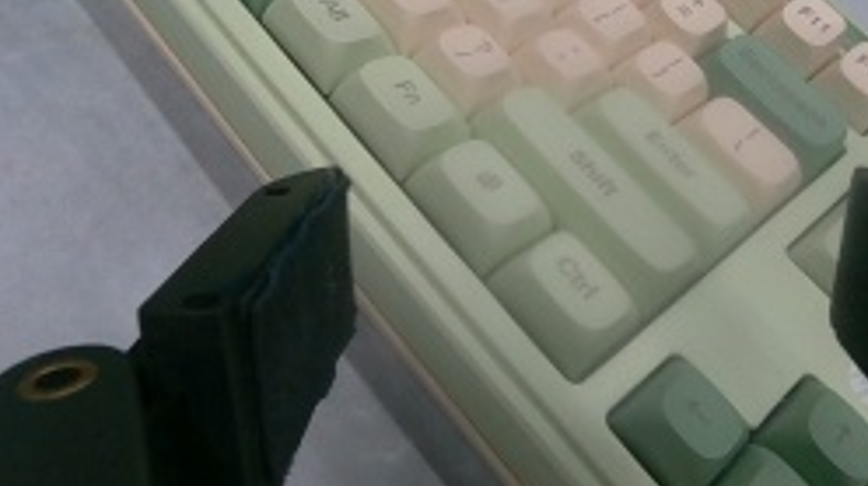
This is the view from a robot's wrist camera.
[INFO] estimated width of the Ctrl key at (558, 291): 1 inch.
[INFO] depth at the keyboard at (456, 12): 6 inches.
[INFO] range to the Ctrl key at (558, 291): 5 inches.
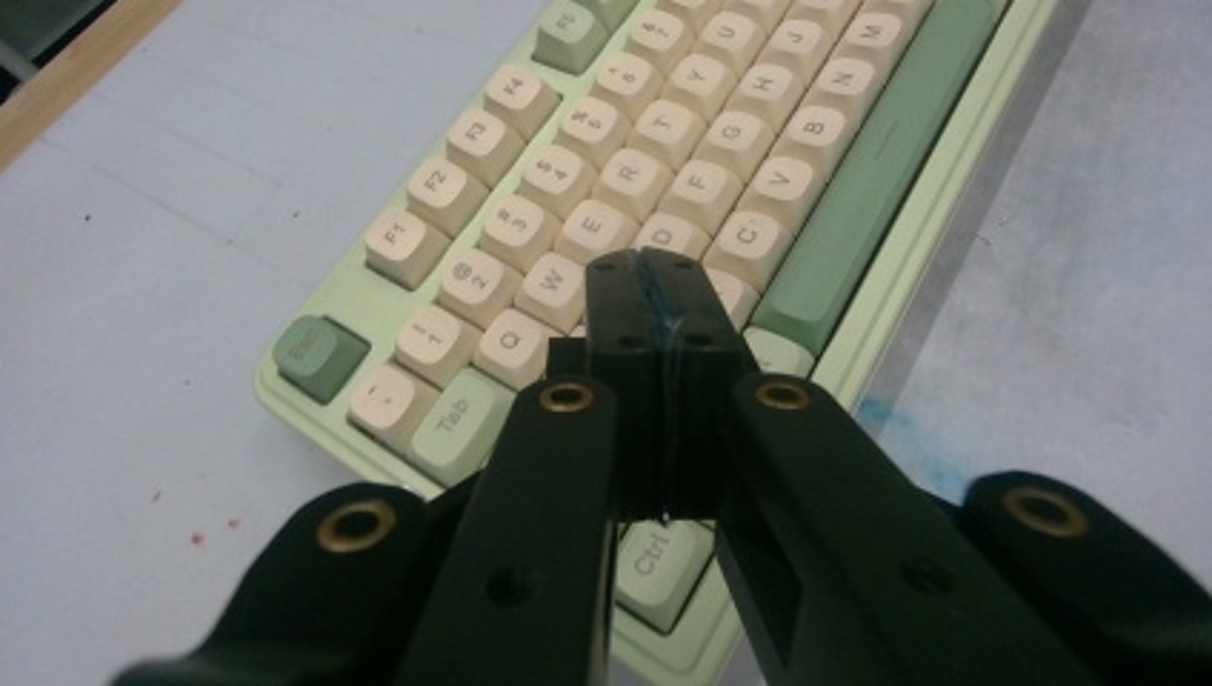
[INFO] depth at the Ctrl key at (318, 350): 6 inches.
[INFO] range to the keyboard at (750, 135): 7 inches.
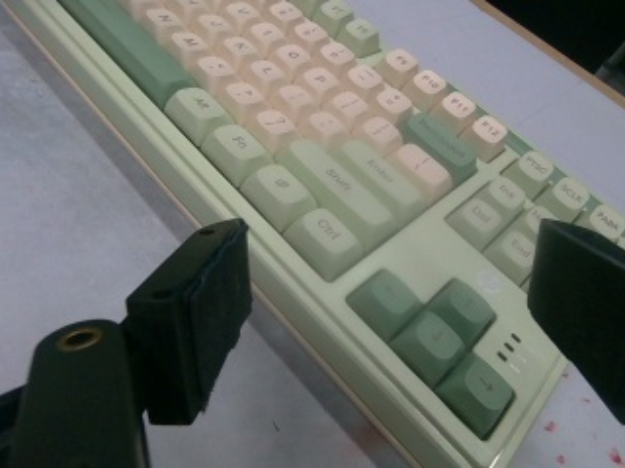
[INFO] depth at the keyboard at (303, 133): 7 inches.
[INFO] range to the Ctrl key at (319, 236): 5 inches.
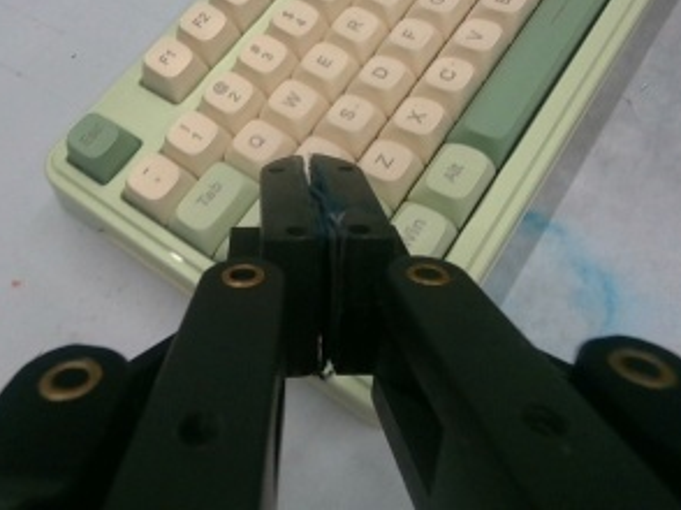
[INFO] depth at the keyboard at (415, 63): 7 inches.
[INFO] range to the Ctrl key at (100, 144): 6 inches.
